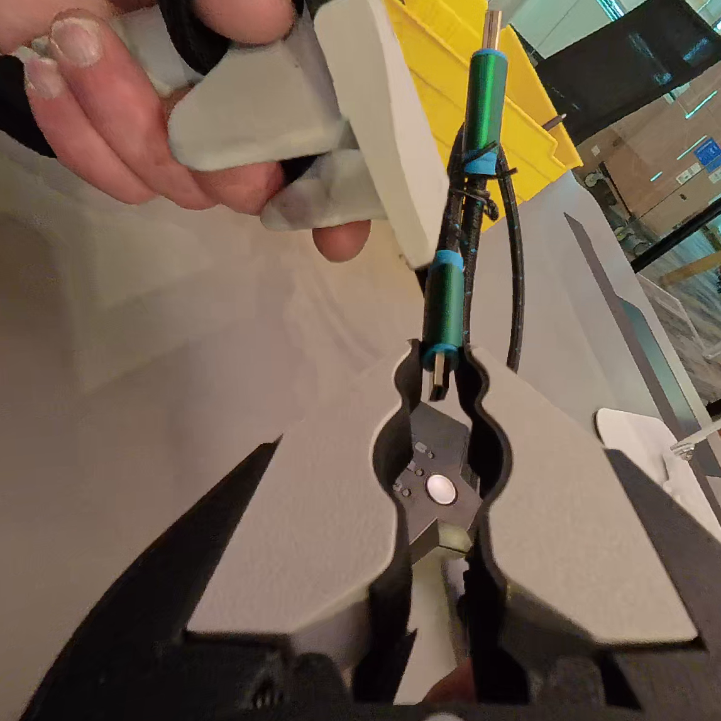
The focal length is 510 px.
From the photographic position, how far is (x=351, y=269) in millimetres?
315

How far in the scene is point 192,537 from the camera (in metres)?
0.08

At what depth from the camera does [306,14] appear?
0.419 feet

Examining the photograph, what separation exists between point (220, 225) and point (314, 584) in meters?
0.23

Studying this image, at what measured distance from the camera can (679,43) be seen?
3.570 feet

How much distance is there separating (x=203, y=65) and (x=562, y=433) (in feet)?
0.41

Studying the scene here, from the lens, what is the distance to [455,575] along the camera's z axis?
23.1 centimetres

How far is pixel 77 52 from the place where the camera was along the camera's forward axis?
159 mm

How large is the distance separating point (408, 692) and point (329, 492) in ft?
0.49

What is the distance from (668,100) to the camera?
347.5 centimetres

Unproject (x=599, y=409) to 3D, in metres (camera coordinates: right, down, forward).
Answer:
(0.215, 0.046, 0.418)

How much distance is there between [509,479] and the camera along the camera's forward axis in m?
0.08

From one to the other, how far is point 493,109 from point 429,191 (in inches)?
1.72

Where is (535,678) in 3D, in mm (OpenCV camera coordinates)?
(26, 47, 67)

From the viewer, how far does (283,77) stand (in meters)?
0.13

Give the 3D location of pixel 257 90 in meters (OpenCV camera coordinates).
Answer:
(-0.022, -0.061, 0.129)

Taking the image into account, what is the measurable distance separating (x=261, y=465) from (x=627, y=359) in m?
0.54
